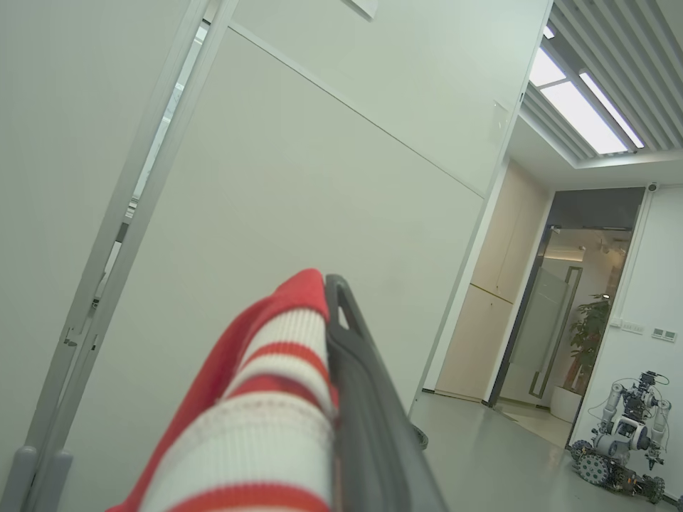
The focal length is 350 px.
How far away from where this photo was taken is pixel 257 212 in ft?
2.828

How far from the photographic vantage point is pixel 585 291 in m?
4.332

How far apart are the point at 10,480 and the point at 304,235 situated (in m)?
0.838

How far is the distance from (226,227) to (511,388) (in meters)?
4.536

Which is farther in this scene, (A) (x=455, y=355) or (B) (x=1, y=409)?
(A) (x=455, y=355)

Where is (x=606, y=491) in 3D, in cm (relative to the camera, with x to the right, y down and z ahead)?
(195.2, 174.0, 265.0)

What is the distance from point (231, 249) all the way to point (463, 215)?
82.2 cm

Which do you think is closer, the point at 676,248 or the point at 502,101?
the point at 502,101

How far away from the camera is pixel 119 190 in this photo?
2.286 ft

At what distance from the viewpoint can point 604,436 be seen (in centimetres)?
282.0

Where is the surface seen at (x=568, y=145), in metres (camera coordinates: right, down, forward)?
(2.303, -1.126, 3.706)

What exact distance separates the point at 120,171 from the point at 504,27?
1.357 metres

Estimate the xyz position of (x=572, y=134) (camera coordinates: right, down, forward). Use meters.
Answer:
(2.218, -1.177, 3.511)

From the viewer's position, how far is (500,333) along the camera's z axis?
13.807ft

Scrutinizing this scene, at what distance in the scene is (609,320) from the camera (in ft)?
11.674

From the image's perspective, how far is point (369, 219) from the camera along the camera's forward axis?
1048 millimetres

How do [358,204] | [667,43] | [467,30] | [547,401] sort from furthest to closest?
[547,401]
[667,43]
[467,30]
[358,204]

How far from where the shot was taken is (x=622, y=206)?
3836 mm

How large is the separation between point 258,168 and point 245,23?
1.107 ft

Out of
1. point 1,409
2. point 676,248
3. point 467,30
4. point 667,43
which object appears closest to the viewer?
point 1,409

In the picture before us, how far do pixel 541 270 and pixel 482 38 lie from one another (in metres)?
3.781

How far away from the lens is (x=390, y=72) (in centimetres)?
102.7

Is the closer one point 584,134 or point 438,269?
point 438,269
